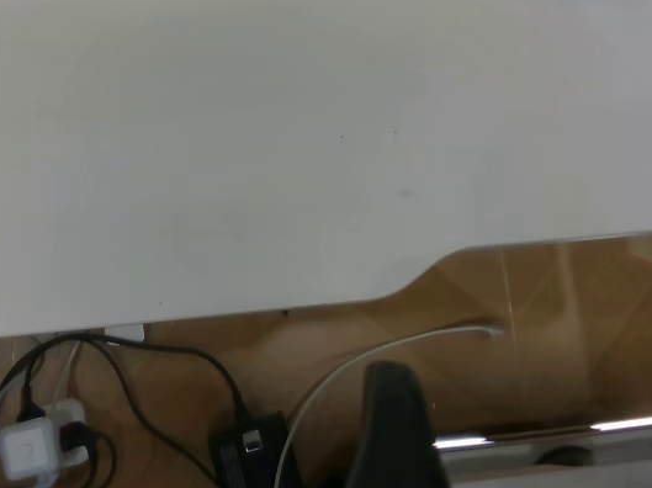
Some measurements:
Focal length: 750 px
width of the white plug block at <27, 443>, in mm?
roughly 93mm
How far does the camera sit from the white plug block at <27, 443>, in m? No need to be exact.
roughly 1.27m
